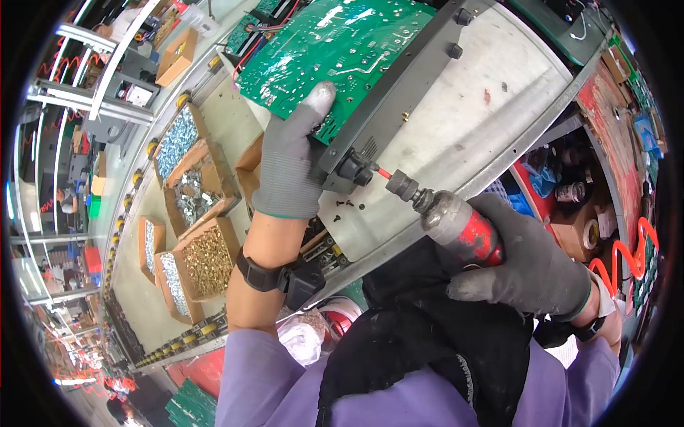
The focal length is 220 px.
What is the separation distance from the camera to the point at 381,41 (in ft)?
0.57

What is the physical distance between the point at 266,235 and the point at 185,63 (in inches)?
22.87

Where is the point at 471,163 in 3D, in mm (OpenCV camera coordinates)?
(180, -60, 252)

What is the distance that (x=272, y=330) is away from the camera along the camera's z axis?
26.8 cm

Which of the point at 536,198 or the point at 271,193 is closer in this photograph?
the point at 271,193

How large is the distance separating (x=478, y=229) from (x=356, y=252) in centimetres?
17.8

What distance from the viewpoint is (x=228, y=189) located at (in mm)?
405

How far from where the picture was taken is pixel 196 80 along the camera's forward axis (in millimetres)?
434

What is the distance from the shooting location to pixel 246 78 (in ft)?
0.69

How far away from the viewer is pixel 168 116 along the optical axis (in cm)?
45.2

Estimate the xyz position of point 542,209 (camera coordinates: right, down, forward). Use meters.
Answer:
(0.791, 0.005, 0.572)

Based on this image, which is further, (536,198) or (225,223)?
(536,198)

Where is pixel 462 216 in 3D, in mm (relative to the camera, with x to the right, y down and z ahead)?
(91, 6, 143)

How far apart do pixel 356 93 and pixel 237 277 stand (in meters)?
0.24

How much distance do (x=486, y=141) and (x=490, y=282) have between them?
21.9 cm

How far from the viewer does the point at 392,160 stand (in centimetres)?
27.7

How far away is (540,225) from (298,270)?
0.22m

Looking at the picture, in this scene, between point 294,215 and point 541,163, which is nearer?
point 294,215

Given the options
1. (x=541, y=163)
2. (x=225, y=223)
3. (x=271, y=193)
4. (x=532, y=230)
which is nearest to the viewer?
(x=532, y=230)

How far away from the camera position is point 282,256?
0.720 feet

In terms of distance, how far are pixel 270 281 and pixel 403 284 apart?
0.655 ft

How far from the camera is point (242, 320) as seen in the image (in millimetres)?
232

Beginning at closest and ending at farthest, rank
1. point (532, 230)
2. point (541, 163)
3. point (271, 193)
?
point (532, 230) → point (271, 193) → point (541, 163)
